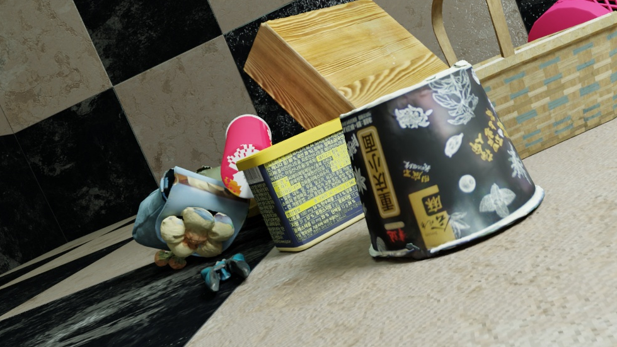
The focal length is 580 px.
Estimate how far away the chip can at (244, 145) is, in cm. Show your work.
Opposite edges: (257, 116), (231, 192)
True size across the line of sight ≈ 11.0 cm
Size in the image = √((257 - 231)² + (192 - 116)²) = 80 px
Depth = focal length · true size / size in the image = 580 · 11.0 / 80 = 79.8 cm
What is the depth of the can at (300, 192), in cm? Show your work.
Opposite edges: (259, 212), (352, 169)
True size across the line of sight ≈ 10.8 cm
Size in the image = √((352 - 259)² + (212 - 169)²) = 102 px
Depth = focal length · true size / size in the image = 580 · 10.8 / 102 = 61.4 cm
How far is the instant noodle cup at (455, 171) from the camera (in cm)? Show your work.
Opposite edges: (369, 251), (531, 177)
True size across the line of sight ≈ 13.4 cm
Size in the image = √((531 - 369)² + (251 - 177)²) = 178 px
Depth = focal length · true size / size in the image = 580 · 13.4 / 178 = 43.7 cm
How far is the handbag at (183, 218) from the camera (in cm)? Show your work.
Opposite edges: (144, 199), (238, 233)
True size across the line of sight ≈ 13.3 cm
Size in the image = √((238 - 144)² + (233 - 199)²) = 100 px
Depth = focal length · true size / size in the image = 580 · 13.3 / 100 = 77.1 cm
